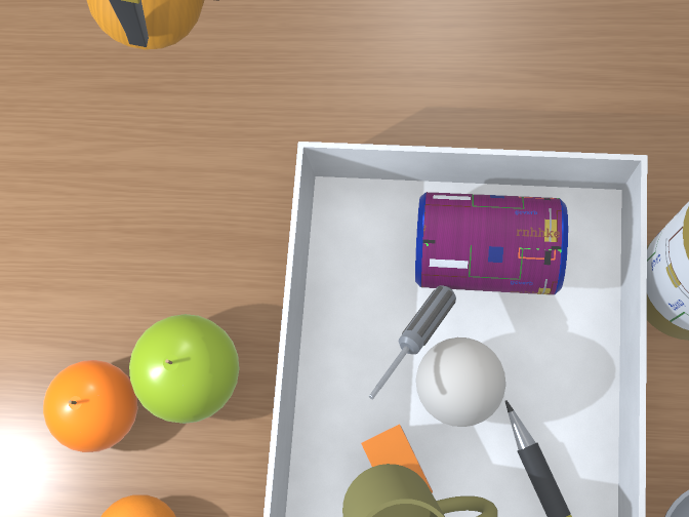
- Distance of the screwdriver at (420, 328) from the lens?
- 66.3 cm, roughly.
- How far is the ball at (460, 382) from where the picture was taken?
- 65.6 cm from the camera.
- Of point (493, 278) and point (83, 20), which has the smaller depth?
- That would be point (493, 278).
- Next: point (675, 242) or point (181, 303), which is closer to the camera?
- Point (675, 242) is in front.
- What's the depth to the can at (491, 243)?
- The depth is 66.9 cm.
